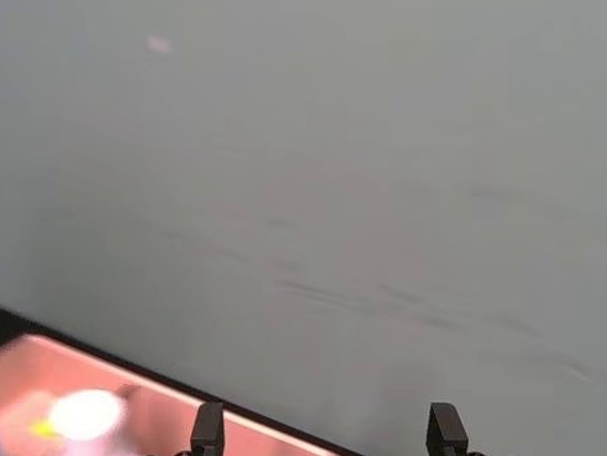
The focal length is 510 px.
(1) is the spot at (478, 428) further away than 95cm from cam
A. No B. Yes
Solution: A
